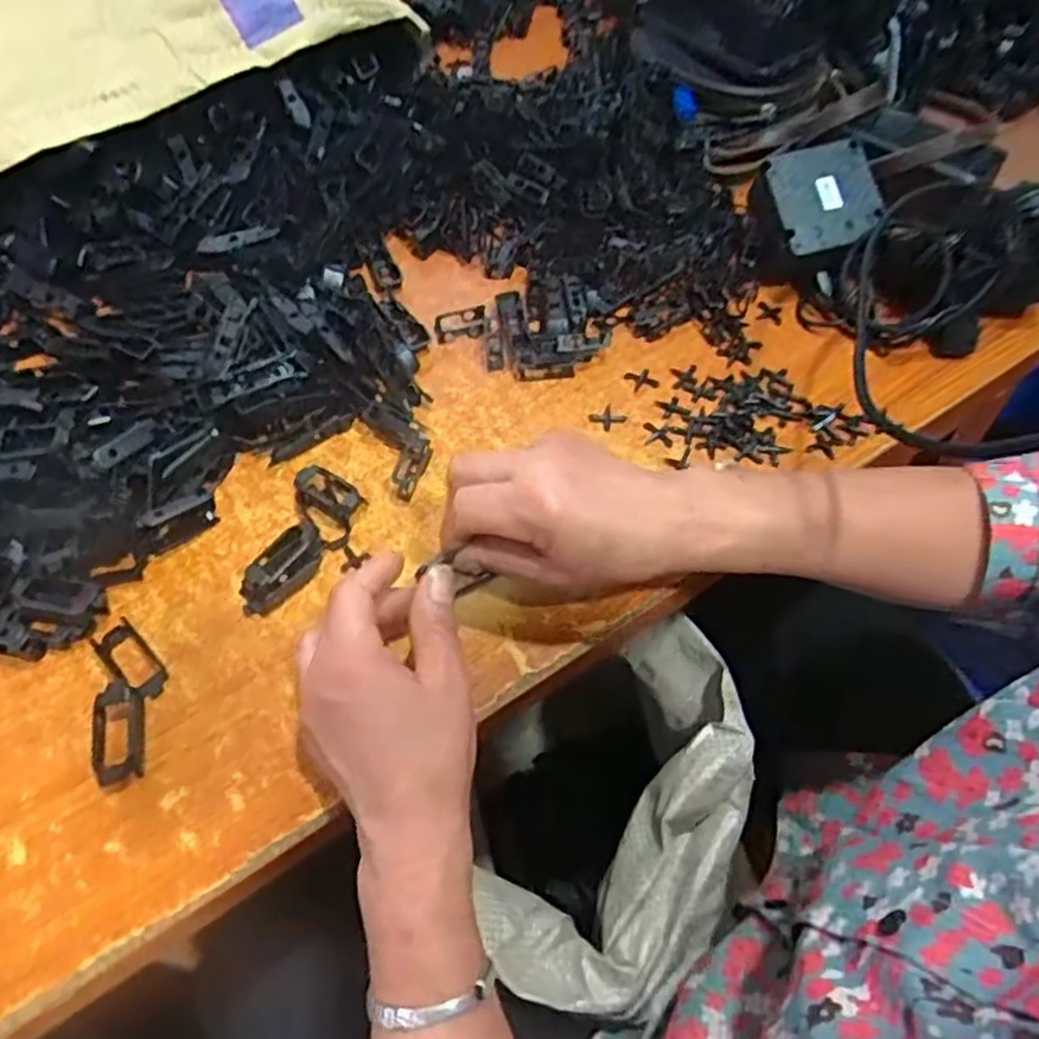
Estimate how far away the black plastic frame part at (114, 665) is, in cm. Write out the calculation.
Opposite edges: (107, 631), (159, 696)
True size ≈ 4.5 cm
Apparent size = √((159 − 107)² + (696 − 631)²) = 83 px
Focal length ≈ 760 px
Depth = focal length × true size / apparent size = 760 × 4.5 / 83 = 41.2 cm
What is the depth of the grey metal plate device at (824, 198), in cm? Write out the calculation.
Opposite edges: (808, 147), (843, 248)
True size ≈ 7.4 cm
Apparent size = √((843 − 808)² + (248 − 147)²) = 107 px
Depth = focal length × true size / apparent size = 760 × 7.4 / 107 = 52.6 cm
